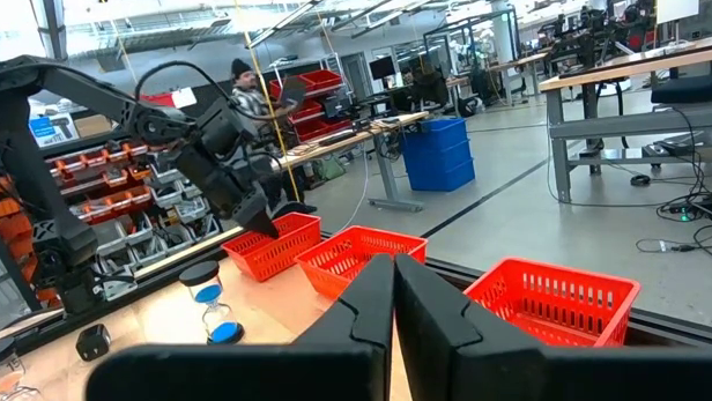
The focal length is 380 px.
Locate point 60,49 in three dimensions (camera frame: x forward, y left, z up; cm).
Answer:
(361.0, 286.2, 146.7)

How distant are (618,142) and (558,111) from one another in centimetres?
87.0

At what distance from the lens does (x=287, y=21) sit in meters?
4.455

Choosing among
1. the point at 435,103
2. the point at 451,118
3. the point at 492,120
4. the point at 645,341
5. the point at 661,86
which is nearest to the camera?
the point at 645,341

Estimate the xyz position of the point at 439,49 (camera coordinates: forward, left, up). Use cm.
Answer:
(500.5, -111.9, 202.0)

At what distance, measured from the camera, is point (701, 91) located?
5.530ft

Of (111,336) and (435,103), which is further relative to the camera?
(435,103)

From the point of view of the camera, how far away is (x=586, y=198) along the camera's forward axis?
2352 mm

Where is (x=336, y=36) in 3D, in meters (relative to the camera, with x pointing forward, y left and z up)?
(4.732, 0.240, 2.068)

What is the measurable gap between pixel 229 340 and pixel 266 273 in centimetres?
15.6

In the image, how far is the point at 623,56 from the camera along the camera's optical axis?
1.792 meters

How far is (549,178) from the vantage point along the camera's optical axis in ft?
9.298

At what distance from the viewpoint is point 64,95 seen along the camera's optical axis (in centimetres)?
53.0

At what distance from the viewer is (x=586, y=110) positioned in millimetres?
2567

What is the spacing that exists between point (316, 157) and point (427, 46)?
3.210 metres

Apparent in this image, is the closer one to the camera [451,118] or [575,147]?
[575,147]

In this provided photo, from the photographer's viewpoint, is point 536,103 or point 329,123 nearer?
point 329,123

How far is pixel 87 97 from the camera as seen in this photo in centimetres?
53.1

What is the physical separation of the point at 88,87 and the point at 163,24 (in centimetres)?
425.8

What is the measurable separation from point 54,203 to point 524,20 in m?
5.281

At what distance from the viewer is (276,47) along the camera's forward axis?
4622 mm

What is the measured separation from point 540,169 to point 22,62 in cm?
324.2

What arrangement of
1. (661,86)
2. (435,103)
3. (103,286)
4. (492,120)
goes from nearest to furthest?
(103,286) → (661,86) → (435,103) → (492,120)
